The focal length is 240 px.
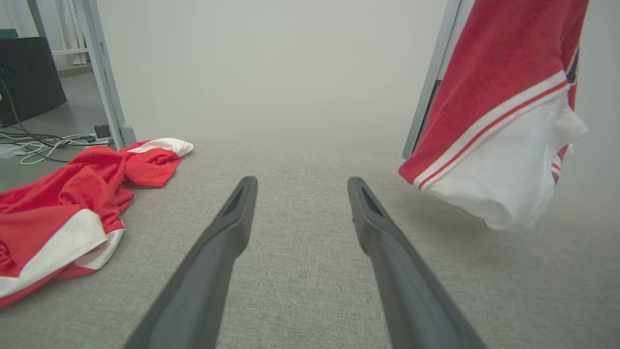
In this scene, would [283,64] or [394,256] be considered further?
[283,64]

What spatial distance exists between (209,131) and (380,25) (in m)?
0.627

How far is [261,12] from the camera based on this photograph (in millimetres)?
634

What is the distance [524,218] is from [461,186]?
0.187 ft

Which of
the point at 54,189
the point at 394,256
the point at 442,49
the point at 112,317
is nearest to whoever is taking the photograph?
the point at 394,256

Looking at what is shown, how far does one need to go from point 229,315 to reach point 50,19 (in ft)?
10.077

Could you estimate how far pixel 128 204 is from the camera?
291mm

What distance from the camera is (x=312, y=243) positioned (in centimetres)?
26.0

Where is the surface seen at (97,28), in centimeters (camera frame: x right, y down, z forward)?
(-65.5, -43.2, 69.7)

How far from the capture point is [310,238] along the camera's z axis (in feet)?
0.869

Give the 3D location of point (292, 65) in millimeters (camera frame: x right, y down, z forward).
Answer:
(-47, -298, 691)

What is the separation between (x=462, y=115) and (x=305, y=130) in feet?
1.923

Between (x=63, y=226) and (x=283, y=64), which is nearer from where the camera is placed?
(x=63, y=226)

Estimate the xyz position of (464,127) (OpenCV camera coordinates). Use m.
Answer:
(0.148, -0.039, 0.223)

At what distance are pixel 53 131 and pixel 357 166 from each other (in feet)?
5.321

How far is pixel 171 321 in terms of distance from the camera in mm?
50

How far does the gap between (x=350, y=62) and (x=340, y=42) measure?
60 millimetres

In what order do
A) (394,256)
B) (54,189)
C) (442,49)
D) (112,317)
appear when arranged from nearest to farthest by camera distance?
1. (394,256)
2. (112,317)
3. (54,189)
4. (442,49)

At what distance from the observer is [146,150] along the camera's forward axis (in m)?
0.398

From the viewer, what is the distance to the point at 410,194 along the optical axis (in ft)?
1.159

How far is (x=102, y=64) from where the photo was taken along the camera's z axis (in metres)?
0.752

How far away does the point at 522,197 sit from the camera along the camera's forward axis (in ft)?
0.657

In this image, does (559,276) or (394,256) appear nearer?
(394,256)
